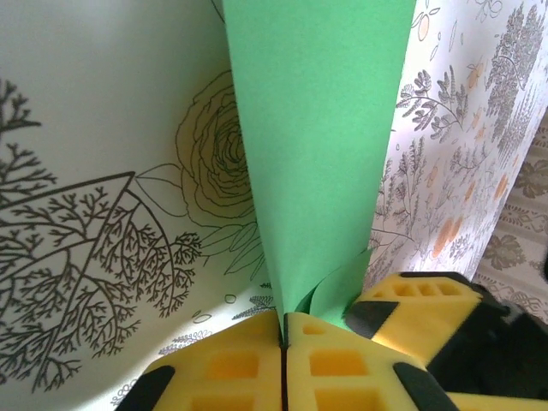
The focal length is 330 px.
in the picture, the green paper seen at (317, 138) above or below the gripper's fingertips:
above
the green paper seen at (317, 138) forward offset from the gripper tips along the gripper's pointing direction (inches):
1
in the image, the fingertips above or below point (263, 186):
below
